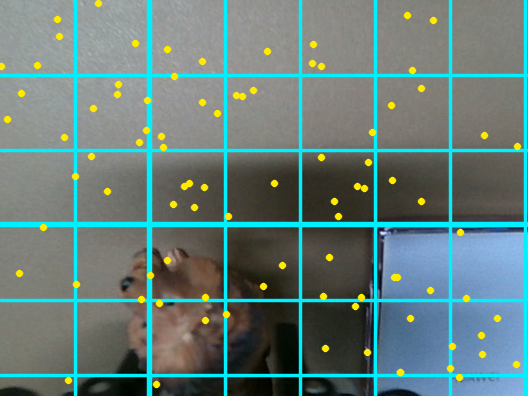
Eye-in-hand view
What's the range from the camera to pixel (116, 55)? Roughly 15.9 centimeters from the viewpoint.
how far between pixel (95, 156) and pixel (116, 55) Roughly 3.7 centimeters.
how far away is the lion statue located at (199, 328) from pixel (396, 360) Looks like 9.3 centimeters.
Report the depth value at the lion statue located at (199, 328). Estimated at 11.3 centimeters.
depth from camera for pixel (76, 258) Close to 17.2 centimeters.
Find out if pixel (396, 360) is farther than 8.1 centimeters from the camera yep
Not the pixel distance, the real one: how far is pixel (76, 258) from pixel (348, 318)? 10.7 centimeters
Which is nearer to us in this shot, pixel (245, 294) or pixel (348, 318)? Pixel (245, 294) is closer.
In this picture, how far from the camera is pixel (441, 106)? It's roughly 17.1 centimeters from the lens.
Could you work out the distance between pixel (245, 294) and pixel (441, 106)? approx 10.3 centimeters
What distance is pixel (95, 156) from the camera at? About 16.5 centimeters from the camera.
